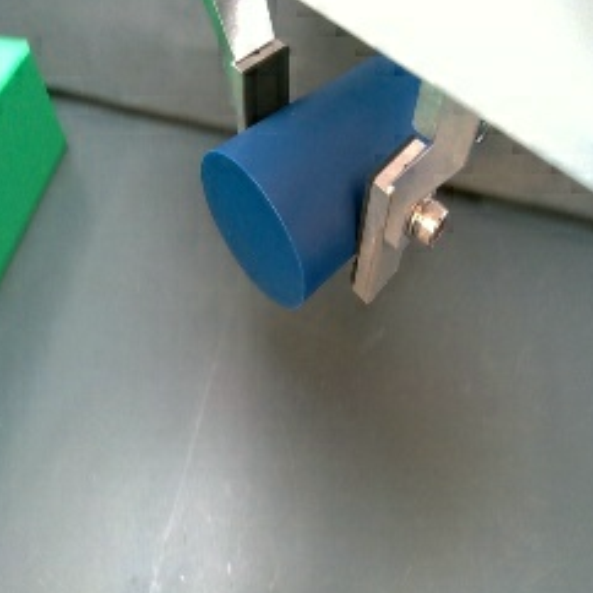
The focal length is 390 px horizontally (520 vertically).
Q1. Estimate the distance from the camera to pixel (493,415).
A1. 0.175 m

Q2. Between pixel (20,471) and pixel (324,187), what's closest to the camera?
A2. pixel (324,187)

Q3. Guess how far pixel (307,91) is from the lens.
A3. 0.241 m

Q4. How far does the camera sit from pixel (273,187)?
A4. 0.115 m

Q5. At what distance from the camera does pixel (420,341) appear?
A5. 0.192 m

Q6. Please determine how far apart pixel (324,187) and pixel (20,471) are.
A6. 0.148 m

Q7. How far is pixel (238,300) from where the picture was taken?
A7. 0.198 m

